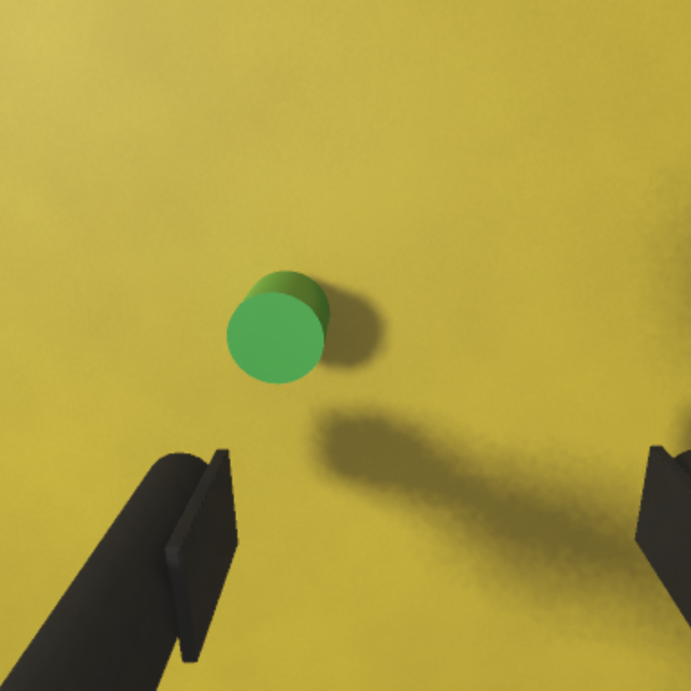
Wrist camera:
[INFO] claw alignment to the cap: Left by 2.9 cm; up by 2.5 cm.
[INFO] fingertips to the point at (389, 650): 8.3 cm.
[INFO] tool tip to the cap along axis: 1.8 cm.
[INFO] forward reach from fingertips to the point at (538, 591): 3.8 cm.
